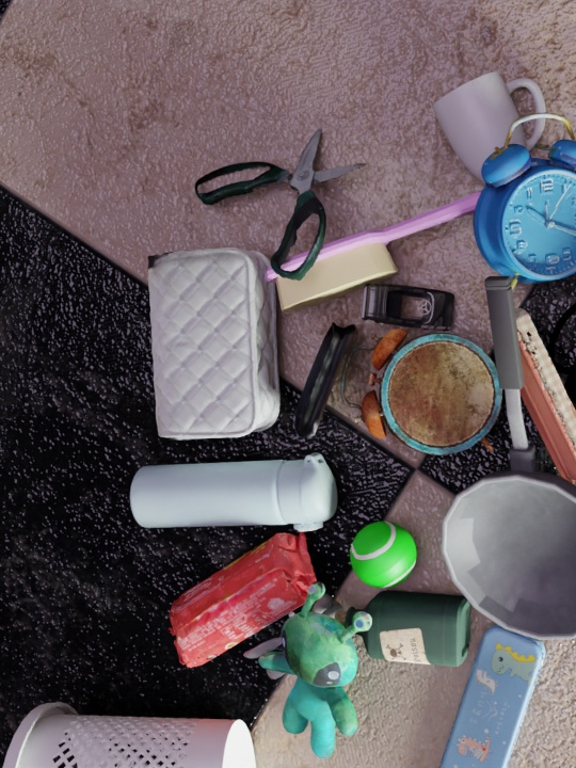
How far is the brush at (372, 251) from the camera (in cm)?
95.1
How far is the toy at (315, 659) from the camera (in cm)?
95.9
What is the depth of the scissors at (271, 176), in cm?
96.9
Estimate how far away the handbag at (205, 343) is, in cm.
100.0
